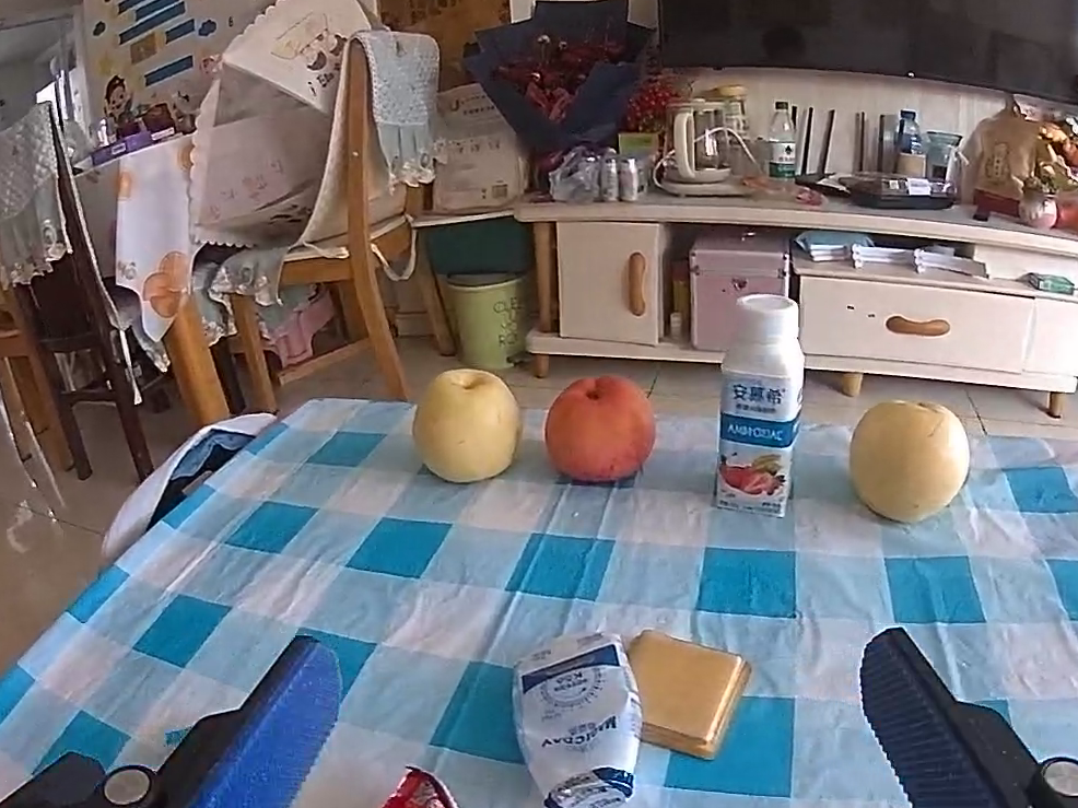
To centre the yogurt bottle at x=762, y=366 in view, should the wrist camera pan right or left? right
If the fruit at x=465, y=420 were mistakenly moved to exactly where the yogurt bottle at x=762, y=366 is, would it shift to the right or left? right
